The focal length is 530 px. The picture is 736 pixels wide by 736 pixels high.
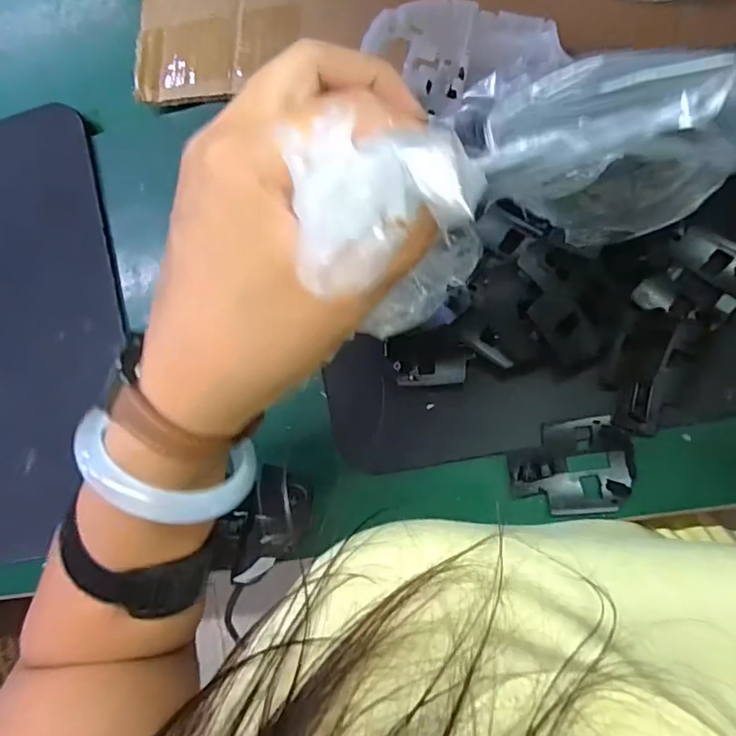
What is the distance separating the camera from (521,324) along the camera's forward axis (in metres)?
0.283

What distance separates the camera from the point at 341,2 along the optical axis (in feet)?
1.054

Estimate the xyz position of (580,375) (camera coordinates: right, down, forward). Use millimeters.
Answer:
(121, 5, 298)

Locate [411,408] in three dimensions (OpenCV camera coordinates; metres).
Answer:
(0.027, 0.025, 0.323)

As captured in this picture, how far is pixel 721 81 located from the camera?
12.5cm

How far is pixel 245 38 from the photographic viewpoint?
0.332 m

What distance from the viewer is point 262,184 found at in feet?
0.463

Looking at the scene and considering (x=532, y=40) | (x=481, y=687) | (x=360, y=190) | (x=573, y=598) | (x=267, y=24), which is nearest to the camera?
(x=360, y=190)

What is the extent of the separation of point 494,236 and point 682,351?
0.119 m

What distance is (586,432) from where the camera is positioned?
0.296 m

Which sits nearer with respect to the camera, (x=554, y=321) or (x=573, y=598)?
(x=573, y=598)

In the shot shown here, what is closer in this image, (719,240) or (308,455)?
(719,240)

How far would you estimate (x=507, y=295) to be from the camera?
281 mm

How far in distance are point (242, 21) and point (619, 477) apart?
0.361m

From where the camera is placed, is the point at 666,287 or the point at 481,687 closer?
the point at 481,687

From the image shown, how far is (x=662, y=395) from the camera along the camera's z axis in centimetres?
28.7

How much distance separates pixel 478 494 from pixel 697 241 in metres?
0.186

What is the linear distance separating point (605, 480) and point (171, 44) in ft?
1.259

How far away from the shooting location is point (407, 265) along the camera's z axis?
6.56 inches

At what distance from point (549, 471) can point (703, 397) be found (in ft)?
0.305

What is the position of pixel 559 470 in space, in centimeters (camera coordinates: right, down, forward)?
(11.0, 5.9, 30.2)

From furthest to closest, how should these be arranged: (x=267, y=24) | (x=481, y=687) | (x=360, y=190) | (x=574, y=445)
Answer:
(x=267, y=24)
(x=574, y=445)
(x=481, y=687)
(x=360, y=190)

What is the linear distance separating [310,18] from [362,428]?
0.850 ft
